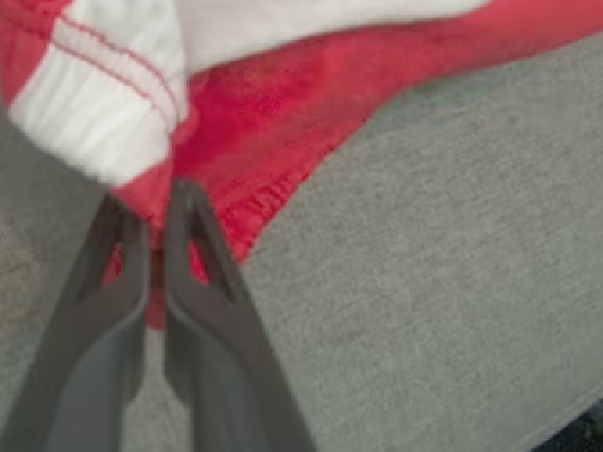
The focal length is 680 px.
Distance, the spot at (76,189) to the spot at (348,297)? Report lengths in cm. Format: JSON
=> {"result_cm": 7.2}
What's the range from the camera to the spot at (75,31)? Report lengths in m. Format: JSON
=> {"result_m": 0.097}
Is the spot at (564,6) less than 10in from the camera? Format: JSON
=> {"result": true}
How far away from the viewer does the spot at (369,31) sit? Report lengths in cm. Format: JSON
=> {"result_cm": 13.3}
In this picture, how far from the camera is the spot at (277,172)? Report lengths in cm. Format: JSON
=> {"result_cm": 15.8}
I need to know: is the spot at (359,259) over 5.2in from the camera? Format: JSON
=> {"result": true}
